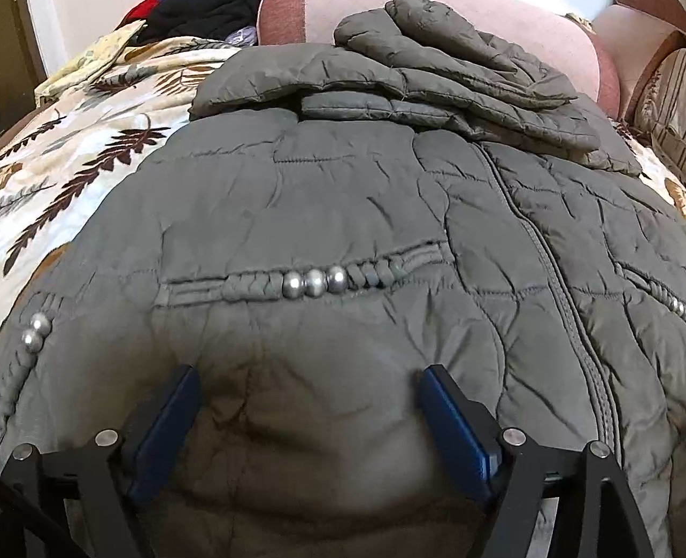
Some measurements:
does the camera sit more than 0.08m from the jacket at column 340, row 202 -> Yes
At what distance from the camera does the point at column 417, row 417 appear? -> 0.096m
